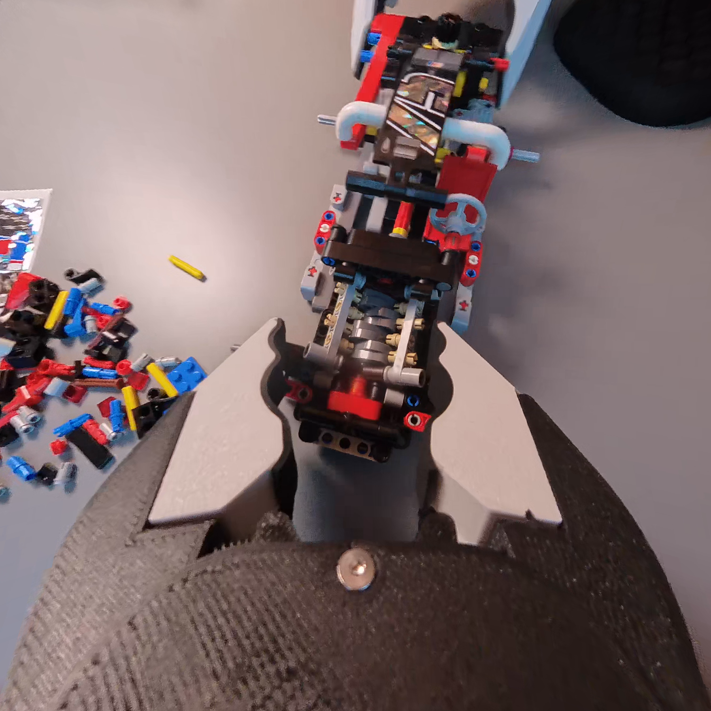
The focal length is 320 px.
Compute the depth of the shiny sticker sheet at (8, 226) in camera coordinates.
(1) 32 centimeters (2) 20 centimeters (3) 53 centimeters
2
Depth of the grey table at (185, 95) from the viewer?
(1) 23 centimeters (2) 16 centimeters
1
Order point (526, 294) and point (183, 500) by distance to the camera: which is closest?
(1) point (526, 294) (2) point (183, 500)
2
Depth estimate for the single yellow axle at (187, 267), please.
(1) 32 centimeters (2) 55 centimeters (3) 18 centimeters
3
